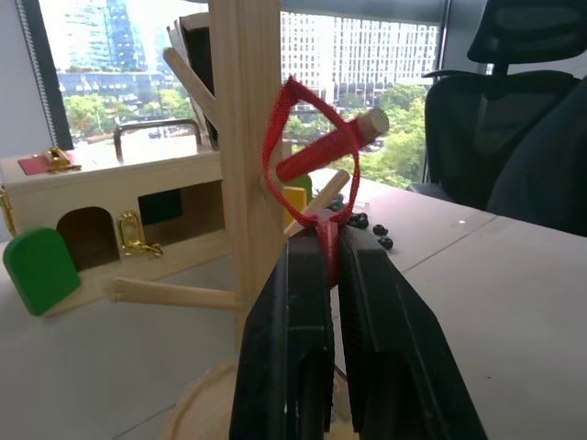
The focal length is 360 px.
**For this image, is point (554, 115) less than 0.65 metres away from the camera? Write 1 for yes and 0 for no.**
0

**How much distance separates the camera from point (29, 278) in metres?**
0.325

**What's nearer the camera in this picture, point (132, 183) or point (272, 34)?**
point (272, 34)

**Checking: how far is point (507, 232) from my camera right now in metres?**
0.531

**Let me know the depth of point (250, 354). Use metres.**
0.062

**Quick one: depth of point (501, 145) in metres?**
0.906

